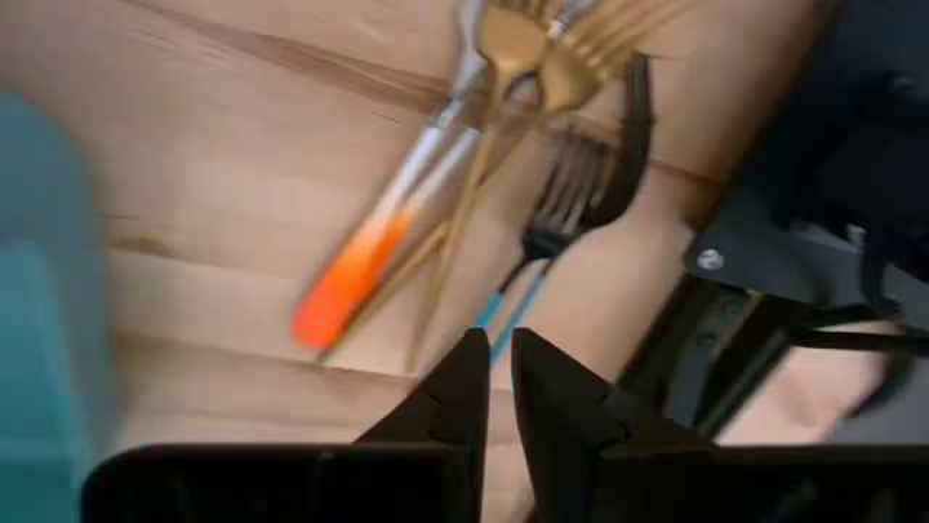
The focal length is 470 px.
Q: Figure out the distance from the fingertips to the teal handle at (x=559, y=204). (Unit: cm) Roughly is fine. Digits only.
A: 11
